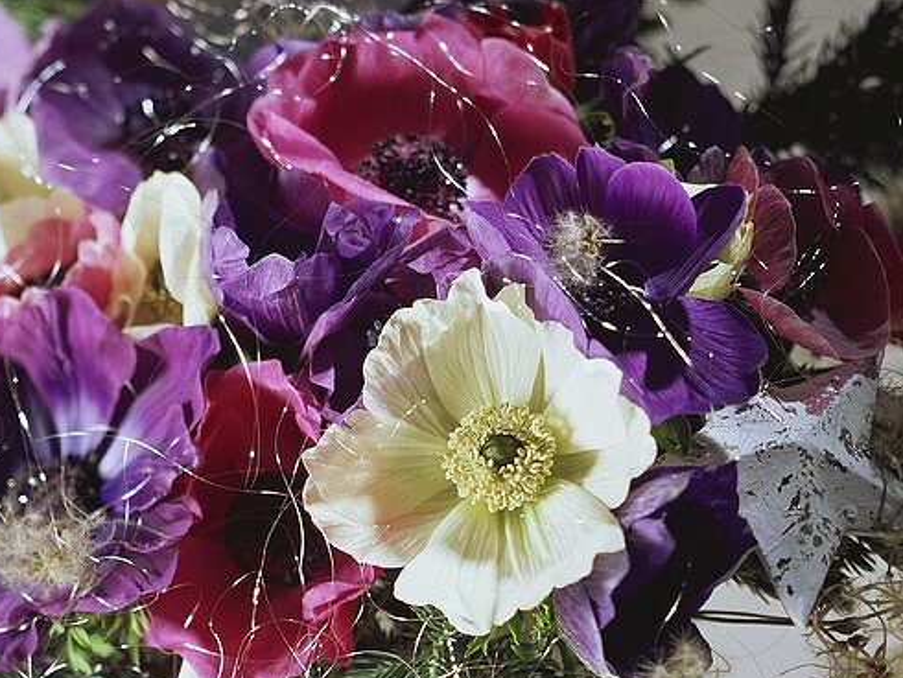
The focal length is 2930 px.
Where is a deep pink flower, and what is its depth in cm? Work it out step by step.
Pixel: (413, 116)
Opposite edges: (247, 116), (572, 116)
Size in the image = 572 - 247 = 325 px
Physical size ≈ 7.1 cm
Depth = focal length × physical size / size in the image = 2930 × 7.1 / 325 = 64.0 cm
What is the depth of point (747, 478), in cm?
59.0
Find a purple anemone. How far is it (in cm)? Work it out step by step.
Pixel: (48, 465)
Opposite edges: (0, 667), (85, 293)
Size in the image = √((85 - 0)² + (667 - 293)²) = 384 px
Physical size ≈ 8.3 cm
Depth = focal length × physical size / size in the image = 2930 × 8.3 / 384 = 63.3 cm
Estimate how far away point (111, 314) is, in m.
0.66
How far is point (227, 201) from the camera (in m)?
0.64
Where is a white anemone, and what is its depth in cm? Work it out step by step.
Pixel: (481, 455)
Opposite edges: (400, 597), (553, 323)
Size in the image = √((553 - 400)² + (597 - 323)²) = 314 px
Physical size ≈ 6.3 cm
Depth = focal length × physical size / size in the image = 2930 × 6.3 / 314 = 58.8 cm
